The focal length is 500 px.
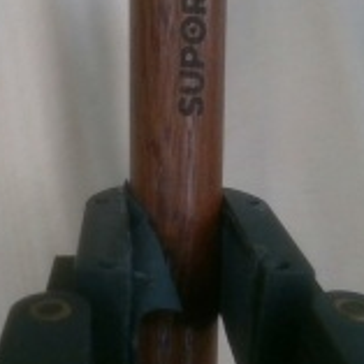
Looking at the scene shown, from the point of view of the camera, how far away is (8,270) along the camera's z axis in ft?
0.422

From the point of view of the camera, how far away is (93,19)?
13.4 cm

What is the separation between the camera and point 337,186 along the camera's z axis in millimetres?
151

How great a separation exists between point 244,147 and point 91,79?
0.152 feet

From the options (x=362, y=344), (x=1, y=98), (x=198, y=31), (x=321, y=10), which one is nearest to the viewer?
(x=362, y=344)

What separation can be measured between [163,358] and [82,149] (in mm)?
64

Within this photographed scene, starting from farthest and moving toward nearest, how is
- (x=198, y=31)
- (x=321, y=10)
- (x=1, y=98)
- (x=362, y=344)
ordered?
(x=321, y=10) → (x=1, y=98) → (x=198, y=31) → (x=362, y=344)

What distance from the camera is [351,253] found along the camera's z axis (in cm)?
15.2

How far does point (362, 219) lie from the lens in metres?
0.153

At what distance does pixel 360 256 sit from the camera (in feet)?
0.502

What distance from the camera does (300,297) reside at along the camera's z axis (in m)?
0.074

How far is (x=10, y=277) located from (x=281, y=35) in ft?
0.330

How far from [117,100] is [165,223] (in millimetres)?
57

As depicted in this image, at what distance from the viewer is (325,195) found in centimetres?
15.0

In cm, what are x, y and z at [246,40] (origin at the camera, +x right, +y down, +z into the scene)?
(1.8, -3.9, 14.5)

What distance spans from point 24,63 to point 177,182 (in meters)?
0.066

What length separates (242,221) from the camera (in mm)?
86

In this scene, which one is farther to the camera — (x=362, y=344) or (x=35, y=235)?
(x=35, y=235)

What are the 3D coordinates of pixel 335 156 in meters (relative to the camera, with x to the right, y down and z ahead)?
(0.043, -0.007, 0.151)

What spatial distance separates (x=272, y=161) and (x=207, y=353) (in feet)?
0.224

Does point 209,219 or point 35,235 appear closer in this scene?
point 209,219

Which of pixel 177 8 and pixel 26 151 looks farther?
pixel 26 151

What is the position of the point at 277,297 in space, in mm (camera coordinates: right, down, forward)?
(13, 17, 74)
